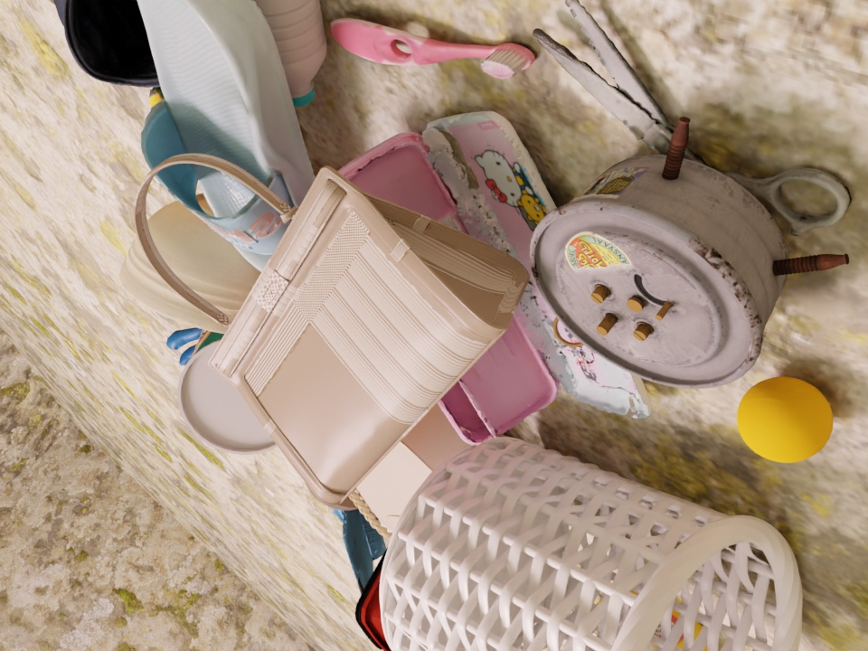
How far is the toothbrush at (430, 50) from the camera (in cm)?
41.5
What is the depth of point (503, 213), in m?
0.418
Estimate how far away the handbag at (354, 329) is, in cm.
45.7
